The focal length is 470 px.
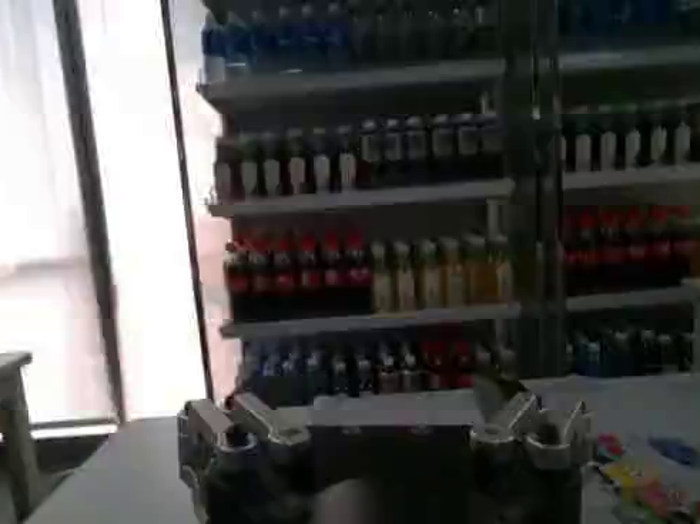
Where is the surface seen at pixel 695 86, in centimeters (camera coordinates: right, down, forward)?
(121.2, -61.7, 164.8)

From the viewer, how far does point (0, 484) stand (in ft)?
6.314

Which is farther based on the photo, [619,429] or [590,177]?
[590,177]

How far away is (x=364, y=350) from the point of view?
4.975 ft

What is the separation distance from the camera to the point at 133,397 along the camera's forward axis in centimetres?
209.4

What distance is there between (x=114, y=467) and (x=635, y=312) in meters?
1.578

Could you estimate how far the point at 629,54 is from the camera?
53.18 inches

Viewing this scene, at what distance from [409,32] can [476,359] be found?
3.212 ft

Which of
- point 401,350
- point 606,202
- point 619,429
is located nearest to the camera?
point 619,429

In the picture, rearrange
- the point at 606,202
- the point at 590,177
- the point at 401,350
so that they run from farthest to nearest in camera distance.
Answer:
the point at 606,202
the point at 401,350
the point at 590,177

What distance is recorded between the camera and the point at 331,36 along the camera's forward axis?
4.554 feet

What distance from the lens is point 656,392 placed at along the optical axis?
1.936 ft

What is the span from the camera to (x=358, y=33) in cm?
139.0

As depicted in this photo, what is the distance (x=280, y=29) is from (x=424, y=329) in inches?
40.43

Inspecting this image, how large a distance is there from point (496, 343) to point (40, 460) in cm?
208.0

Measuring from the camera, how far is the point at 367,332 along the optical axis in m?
1.609

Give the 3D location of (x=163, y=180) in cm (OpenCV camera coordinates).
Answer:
(-78.8, -34.5, 198.4)

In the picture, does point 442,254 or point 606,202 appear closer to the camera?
point 442,254

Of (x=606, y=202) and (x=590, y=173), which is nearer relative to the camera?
(x=590, y=173)

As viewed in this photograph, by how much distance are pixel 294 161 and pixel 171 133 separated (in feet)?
2.840

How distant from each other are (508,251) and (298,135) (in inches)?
27.60

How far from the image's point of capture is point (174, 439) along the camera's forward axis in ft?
1.864

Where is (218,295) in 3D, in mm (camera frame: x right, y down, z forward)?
(-398, 102, 1428)
